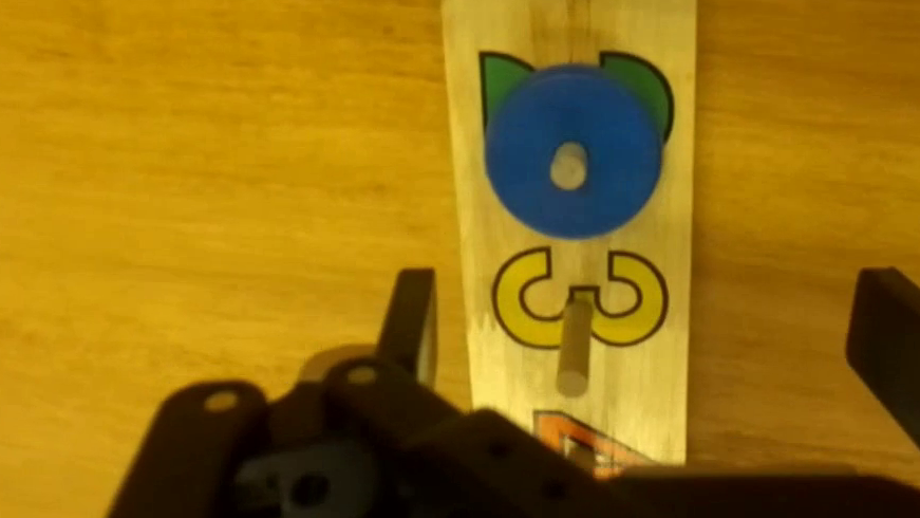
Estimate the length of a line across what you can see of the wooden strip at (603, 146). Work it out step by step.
Actual size: about 5.6 cm
Edges: (452, 146), (693, 146)
Size in pixels = 693 - 452 = 241 px
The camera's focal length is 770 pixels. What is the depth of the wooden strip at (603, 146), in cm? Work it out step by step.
Distance = focal length * actual size / size in pixels = 770 * 5.6 / 241 = 17.9 cm
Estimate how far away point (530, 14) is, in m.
0.17
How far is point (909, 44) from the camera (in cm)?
16.7
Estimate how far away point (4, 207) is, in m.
0.21
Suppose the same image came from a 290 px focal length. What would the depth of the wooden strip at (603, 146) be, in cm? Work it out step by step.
Distance = focal length * actual size / size in pixels = 290 * 5.6 / 241 = 6.7 cm
